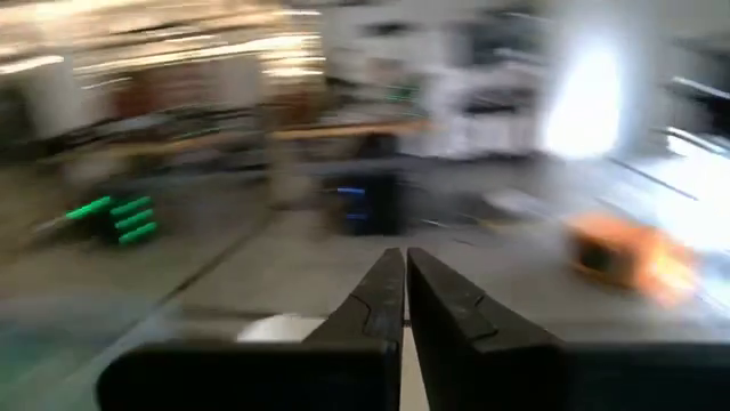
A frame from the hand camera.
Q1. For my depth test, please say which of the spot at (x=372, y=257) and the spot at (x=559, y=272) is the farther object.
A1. The spot at (x=372, y=257) is farther.

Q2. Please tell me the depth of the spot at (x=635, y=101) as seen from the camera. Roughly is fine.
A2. Close to 3.3 m.

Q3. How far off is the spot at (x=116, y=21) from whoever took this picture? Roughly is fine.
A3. I'd say 3.0 m.

